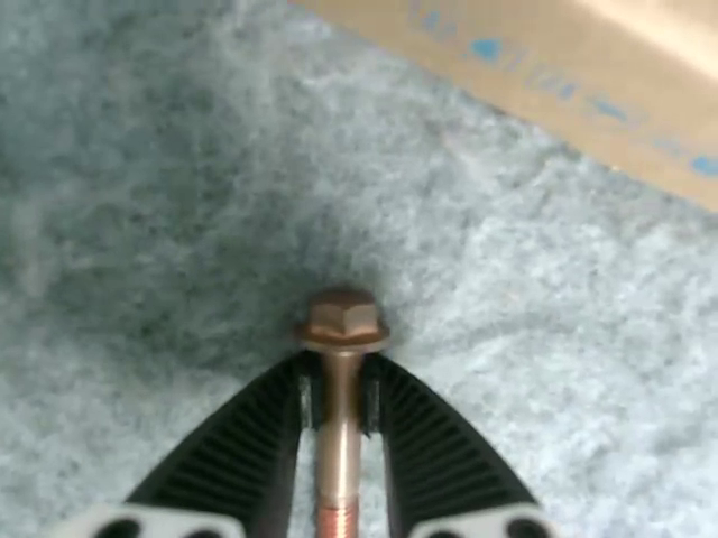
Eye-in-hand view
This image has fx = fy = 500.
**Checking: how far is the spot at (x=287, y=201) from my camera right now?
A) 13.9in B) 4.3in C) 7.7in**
B

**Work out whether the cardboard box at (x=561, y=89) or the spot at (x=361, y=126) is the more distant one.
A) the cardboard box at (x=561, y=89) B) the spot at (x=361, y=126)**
B

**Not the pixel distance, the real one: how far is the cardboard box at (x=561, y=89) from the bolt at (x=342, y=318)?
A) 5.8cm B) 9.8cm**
A

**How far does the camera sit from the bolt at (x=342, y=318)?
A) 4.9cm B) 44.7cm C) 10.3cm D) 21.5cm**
C

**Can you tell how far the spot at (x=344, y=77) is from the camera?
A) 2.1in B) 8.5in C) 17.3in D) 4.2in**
D

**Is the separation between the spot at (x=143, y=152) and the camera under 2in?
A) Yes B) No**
B

